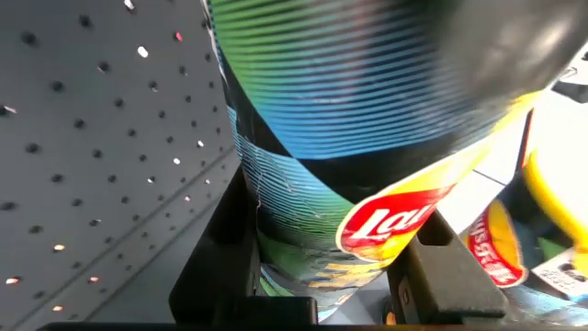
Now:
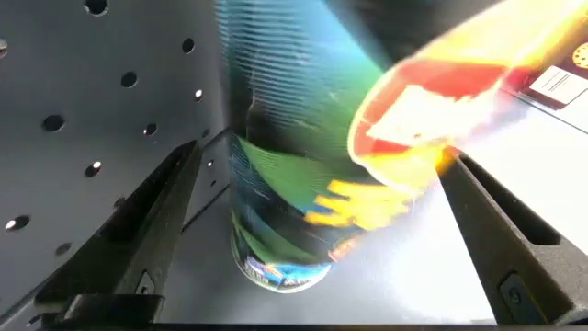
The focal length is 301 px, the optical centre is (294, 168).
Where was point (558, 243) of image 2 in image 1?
on the gripper
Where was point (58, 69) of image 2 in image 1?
[117, 158]
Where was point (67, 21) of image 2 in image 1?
[122, 141]
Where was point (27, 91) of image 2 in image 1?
[106, 167]
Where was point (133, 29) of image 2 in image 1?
[145, 139]
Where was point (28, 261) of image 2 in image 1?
[94, 244]
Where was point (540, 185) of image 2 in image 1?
hidden
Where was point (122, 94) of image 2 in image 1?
[140, 164]
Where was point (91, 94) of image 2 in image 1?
[127, 166]
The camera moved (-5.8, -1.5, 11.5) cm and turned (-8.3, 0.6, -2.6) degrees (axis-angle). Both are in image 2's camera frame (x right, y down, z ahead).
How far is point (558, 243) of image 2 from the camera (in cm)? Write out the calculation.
In image 1: it moves with the camera, so can't triangulate
Depth ≈ 7.8 cm
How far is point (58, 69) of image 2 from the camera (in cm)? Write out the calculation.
In image 1: (117, 158)
Lens distortion: small
With the camera's turn undone = (117, 158) rotated by (8.3, -0.6, 2.6) degrees = (111, 105)
Shift in x = 111 − 58 = 53 px
Pixels from centre = 111 − 294 = -183 px
Depth = (focal length × move right − pixels from centre × move ahead) ÷ shift = (301 × (-5.8) − (-183) × 11.5) ÷ 53 = (-1745.8 − (-2104.5)) ÷ 53 = 358.7 ÷ 53 = 6.8 cm
